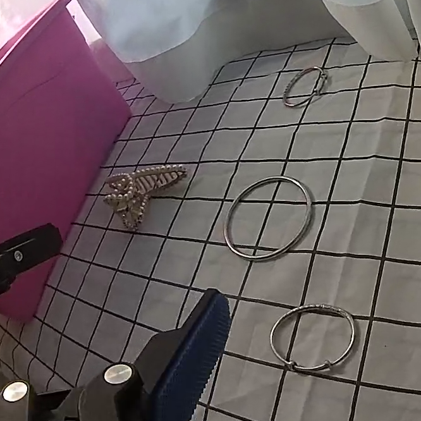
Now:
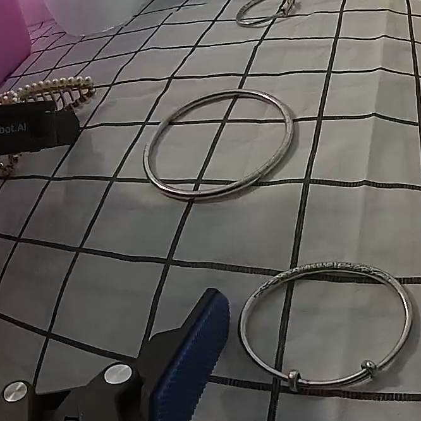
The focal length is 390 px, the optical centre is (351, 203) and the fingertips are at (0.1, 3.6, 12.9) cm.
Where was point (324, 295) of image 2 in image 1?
[315, 321]
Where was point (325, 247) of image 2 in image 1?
[319, 294]
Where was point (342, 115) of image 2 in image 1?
[341, 201]
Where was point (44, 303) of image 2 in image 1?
[169, 318]
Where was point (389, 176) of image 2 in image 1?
[362, 250]
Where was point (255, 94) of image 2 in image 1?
[290, 181]
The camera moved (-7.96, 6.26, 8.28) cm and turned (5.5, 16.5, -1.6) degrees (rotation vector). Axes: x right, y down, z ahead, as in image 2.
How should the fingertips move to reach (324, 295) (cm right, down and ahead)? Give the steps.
In image 1: (315, 321)
Lens distortion: small
Corrected for the turn = (315, 321) rotated by (-5.5, -16.5, 1.6) degrees = (187, 371)
Shift in x = 187 - 324 = -137 px
Pixels from centre = 187 - 351 = -164 px
Depth = (focal length * move right - pixels from centre * move ahead) / shift = (390 * (-7.96) - (-164) * 8.28) / (-137) = (-3104.4 - (-1357.92)) / (-137) = -1746.48 / (-137) = 12.7 cm
Right of the camera = (x - centre x) * depth / focal length = (324 - 351) * 12.7 / 390 = -0.9 cm
Down from the camera = (y - centre y) * depth / focal length = (295 - 203) * 12.7 / 390 = 3.0 cm
From the fingertips = (right, down, depth) - fingertips = (-0.9, 3.0, 12.7) - (0.1, 3.6, 12.9) = (-1.0, -0.6, -0.2) cm
Between the fingers? yes
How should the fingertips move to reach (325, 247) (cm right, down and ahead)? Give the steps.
In image 1: (319, 294)
Lens distortion: small
Corrected for the turn = (319, 294) rotated by (-5.5, -16.5, 1.6) degrees = (194, 340)
Shift in x = 194 - 325 = -131 px
Pixels from centre = 194 - 351 = -157 px
Depth = (focal length * move right - pixels from centre * move ahead) / shift = (390 * (-7.96) - (-157) * 8.28) / (-131) = (-3104.4 - (-1299.96)) / (-131) = -1804.44 / (-131) = 13.8 cm
Right of the camera = (x - centre x) * depth / focal length = (325 - 351) * 13.8 / 390 = -0.9 cm
Down from the camera = (y - centre y) * depth / focal length = (247 - 203) * 13.8 / 390 = 1.6 cm
From the fingertips = (right, down, depth) - fingertips = (-0.9, 1.6, 13.8) - (0.1, 3.6, 12.9) = (-1.0, -2.0, 0.9) cm
Between the fingers? no
